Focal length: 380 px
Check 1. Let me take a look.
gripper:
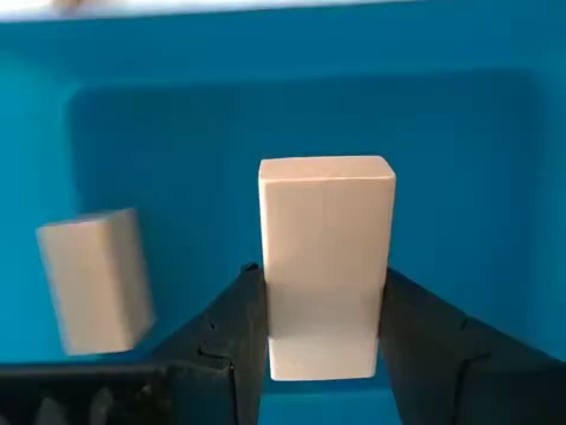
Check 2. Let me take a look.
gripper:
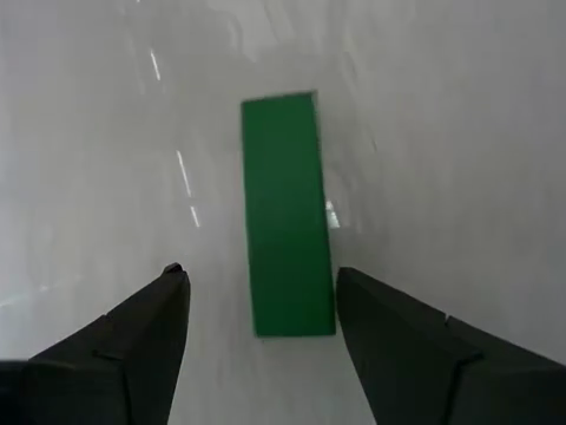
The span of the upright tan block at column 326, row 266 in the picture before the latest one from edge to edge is three centimetres.
